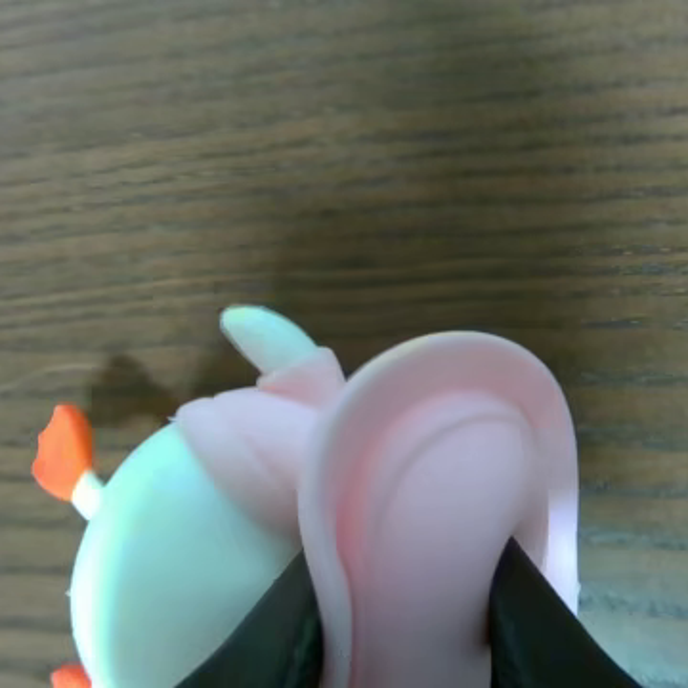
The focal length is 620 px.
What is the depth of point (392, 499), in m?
0.085
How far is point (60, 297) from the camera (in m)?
0.140
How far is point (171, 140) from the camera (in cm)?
13.8
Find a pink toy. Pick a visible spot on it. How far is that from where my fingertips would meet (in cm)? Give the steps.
Where the fingertips would meet: at (395, 564), depth ≈ 9.5 cm
Pink toy: at (394, 467), depth ≈ 8.7 cm
Forward = object depth - fingertip depth = 8.7 - 9.5 = -0.8 cm
Right of the fingertips ≈ 0.0 cm
Down from the fingertips ≈ -1.7 cm
Total distance = sqrt(forward^2 + right^2 + down^2) = sqrt((-0.8)^2 + 0.0^2 + (-1.7)^2) = 1.9 cm
